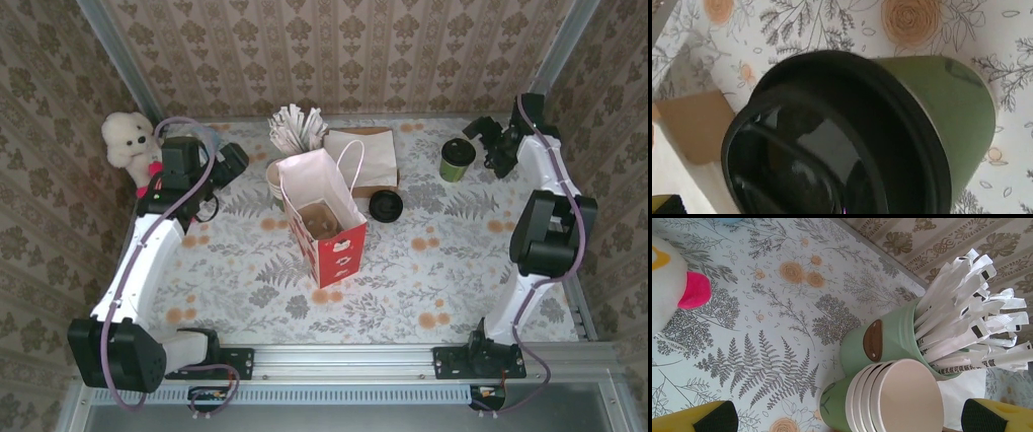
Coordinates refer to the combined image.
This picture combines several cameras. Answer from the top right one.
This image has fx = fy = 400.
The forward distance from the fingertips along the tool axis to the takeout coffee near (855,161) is 2.2 cm.
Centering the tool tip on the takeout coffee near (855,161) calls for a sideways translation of 0.8 cm left.
